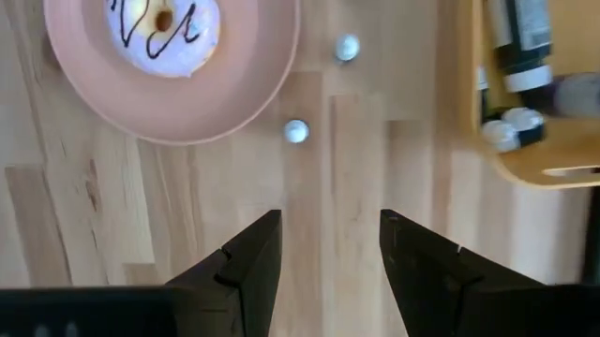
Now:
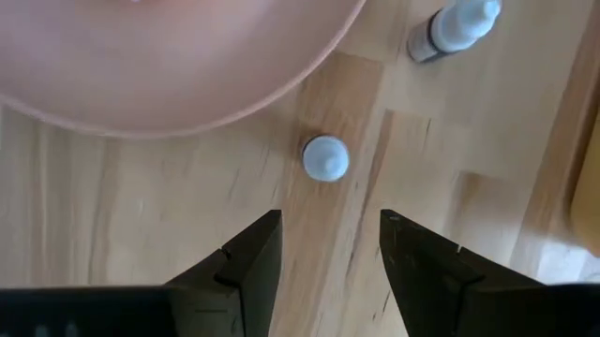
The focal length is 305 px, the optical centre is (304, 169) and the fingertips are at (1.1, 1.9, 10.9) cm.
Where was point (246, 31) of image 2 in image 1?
[241, 76]
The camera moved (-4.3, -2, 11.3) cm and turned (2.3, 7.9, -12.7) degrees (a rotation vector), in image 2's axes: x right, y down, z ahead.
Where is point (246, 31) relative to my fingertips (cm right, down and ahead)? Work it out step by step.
In image 1: (241, 76)
Lens distortion: small
Corrected for the turn = (241, 76) rotated by (-2.3, -7.9, 12.7) degrees = (219, 70)
Parallax in y = 70 − 31 = 39 px
Pixels from centre = 70 − 169 = -99 px
Depth = (focal length × move down − pixels from centre × move ahead) ÷ parallax = (305 × (-2) − (-99) × 11.3) ÷ 39 = (-610 − (-1118.7)) ÷ 39 = 508.7 ÷ 39 = 13.0 cm
Right of the camera = (x − centre x) × depth ÷ focal length = (246 − 304) × 13.0 ÷ 305 = -2.5 cm
Down from the camera = (y − centre y) × depth ÷ focal length = (31 − 169) × 13.0 ÷ 305 = -5.9 cm
From the fingertips = (right, down, depth) − fingertips = (-2.5, -5.9, 13.0) − (1.1, 1.9, 10.9) = (-3.6, -7.8, 2.1) cm
Would closing now pinch that exact spot? no
